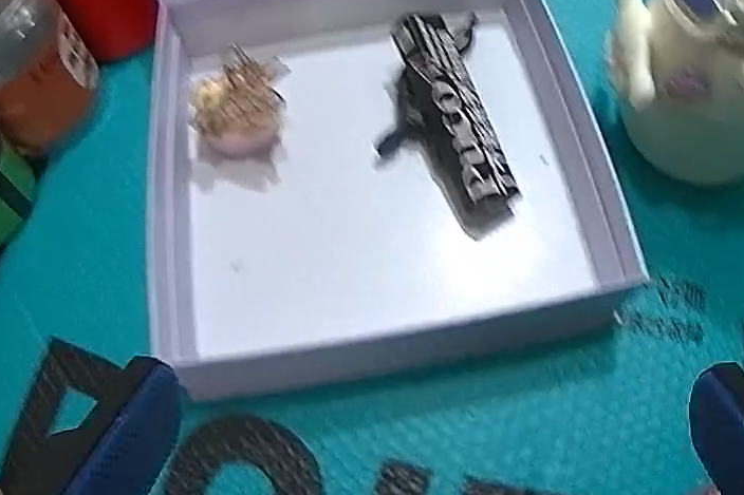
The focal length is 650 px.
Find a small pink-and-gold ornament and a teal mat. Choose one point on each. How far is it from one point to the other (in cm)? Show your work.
Small pink-and-gold ornament: at (237, 107), depth ≈ 34.0 cm
Teal mat: at (363, 424), depth ≈ 29.8 cm
Offset across the image ≈ 17.4 cm
Depth offset = 34.0 - 29.8 = 4.2 cm
Straight-line distance = sqrt(offset across the image^2 + depth offset^2) = sqrt(17.4^2 + 4.2^2) = 17.9 cm
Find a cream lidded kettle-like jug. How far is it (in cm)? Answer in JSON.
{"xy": [729, 36], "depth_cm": 26.1}
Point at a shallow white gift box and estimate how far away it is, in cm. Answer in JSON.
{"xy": [599, 192], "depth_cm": 31.9}
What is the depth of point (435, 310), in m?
0.33
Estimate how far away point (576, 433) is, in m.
0.29
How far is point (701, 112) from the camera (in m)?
0.30
